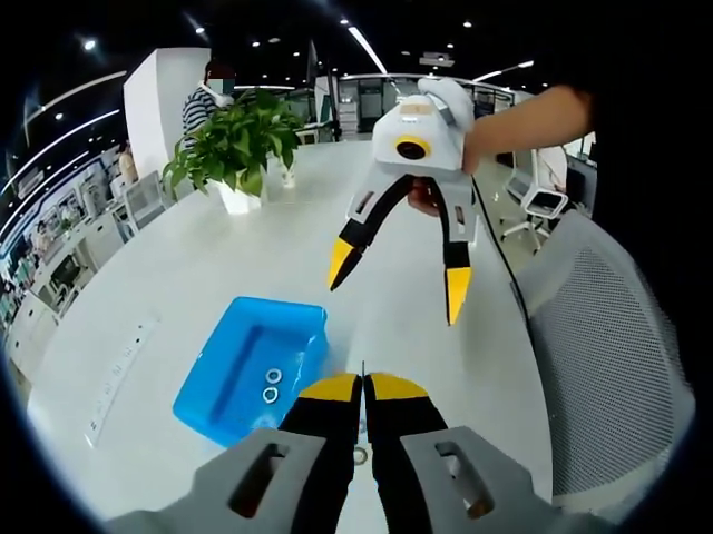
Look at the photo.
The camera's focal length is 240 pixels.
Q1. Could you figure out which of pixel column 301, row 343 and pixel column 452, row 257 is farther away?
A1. Pixel column 301, row 343.

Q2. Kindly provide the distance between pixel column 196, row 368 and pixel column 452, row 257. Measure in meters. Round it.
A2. Around 0.27 m.

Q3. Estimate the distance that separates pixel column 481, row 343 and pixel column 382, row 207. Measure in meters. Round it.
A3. Around 0.20 m.

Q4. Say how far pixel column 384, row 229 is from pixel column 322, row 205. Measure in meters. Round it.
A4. Around 0.21 m.

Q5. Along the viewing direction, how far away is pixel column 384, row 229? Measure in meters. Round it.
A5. Around 0.47 m.

